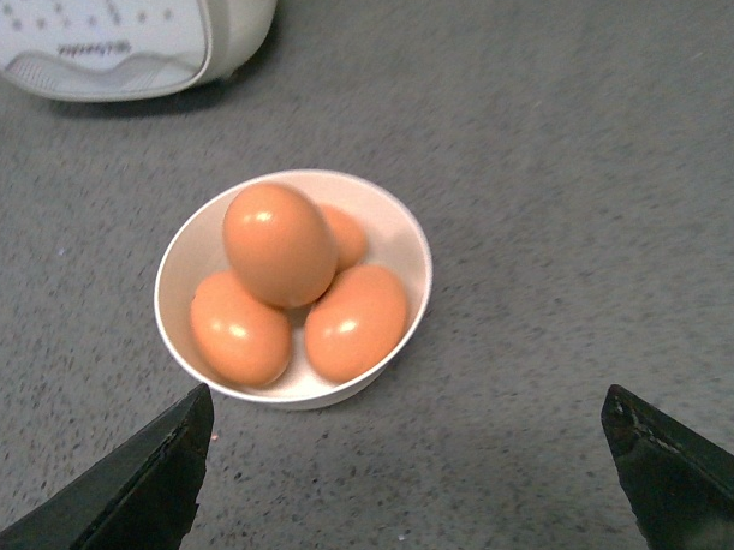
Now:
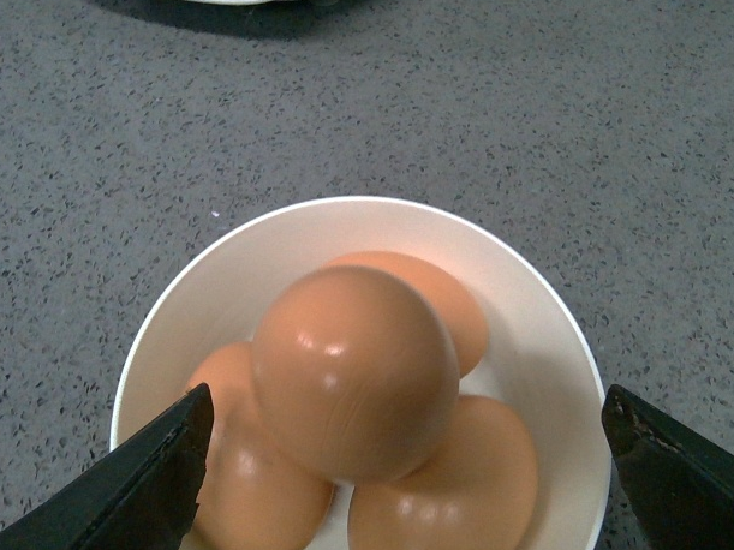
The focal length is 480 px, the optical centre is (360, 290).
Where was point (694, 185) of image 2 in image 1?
[492, 135]
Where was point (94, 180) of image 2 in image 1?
[96, 225]
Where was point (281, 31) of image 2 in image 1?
[201, 104]
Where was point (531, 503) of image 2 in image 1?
[394, 296]
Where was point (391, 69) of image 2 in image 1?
[282, 111]
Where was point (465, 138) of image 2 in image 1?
[340, 141]
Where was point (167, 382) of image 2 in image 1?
[182, 299]
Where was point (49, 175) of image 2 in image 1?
[64, 229]
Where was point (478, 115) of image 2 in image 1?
[346, 126]
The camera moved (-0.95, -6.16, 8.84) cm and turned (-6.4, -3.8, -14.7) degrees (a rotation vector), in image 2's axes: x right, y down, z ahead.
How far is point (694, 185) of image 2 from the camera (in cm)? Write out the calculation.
Same point in image 1: (492, 135)
Lens distortion: small
With the camera's turn undone = (492, 135) rotated by (6.4, 3.8, 14.7) degrees = (577, 115)
Disparity in x = 577 - 694 = -117 px
Pixels from centre = 577 - 360 = 217 px
Depth = (focal length * move right - pixels from centre * move ahead) / disparity = (480 * (-0.95) - 217 * 8.84) / (-117) = (-456 - 1918.28) / (-117) = -2374.28 / (-117) = 20.3 cm
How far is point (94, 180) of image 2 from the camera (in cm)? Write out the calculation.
Same point in image 1: (96, 225)
Lens distortion: small
With the camera's turn undone = (96, 225) rotated by (6.4, 3.8, 14.7) degrees = (160, 112)
Disparity in y = 112 - 180 = -68 px
Pixels from centre = 112 - 290 = -178 px
Depth = (focal length * move down - pixels from centre * move ahead) / disparity = (480 * (-6.16) - (-178) * 8.84) / (-68) = (-2956.8 - (-1573.52)) / (-68) = -1383.28 / (-68) = 20.3 cm
